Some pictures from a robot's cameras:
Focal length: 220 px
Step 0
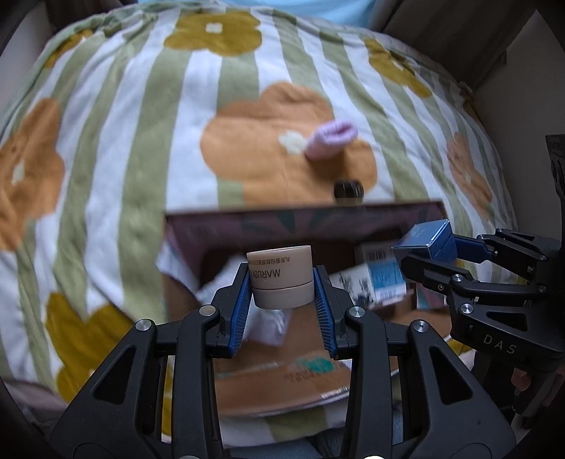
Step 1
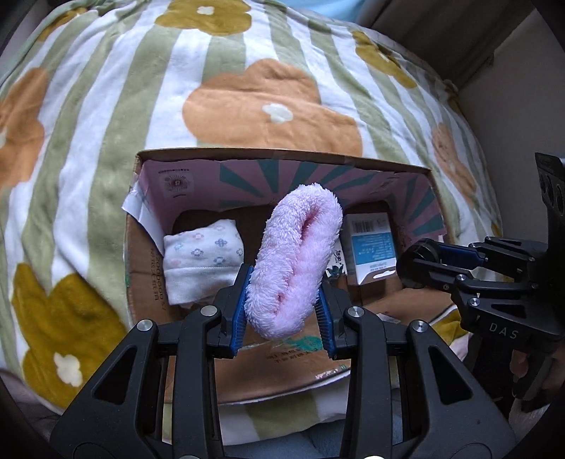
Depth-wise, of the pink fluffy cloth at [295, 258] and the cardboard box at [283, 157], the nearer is the pink fluffy cloth.
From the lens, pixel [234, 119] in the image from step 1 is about 11.4 in away.
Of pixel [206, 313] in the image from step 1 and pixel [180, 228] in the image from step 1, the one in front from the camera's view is pixel [206, 313] in the image from step 1.
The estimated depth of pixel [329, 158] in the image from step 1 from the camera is 7.4 in.
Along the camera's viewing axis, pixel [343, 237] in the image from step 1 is 10.9 in out.
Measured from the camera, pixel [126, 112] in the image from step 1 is 8.9 in away.
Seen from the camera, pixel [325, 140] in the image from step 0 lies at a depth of 11.5 in.
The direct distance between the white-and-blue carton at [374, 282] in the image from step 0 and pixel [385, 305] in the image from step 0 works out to 1.8 in.
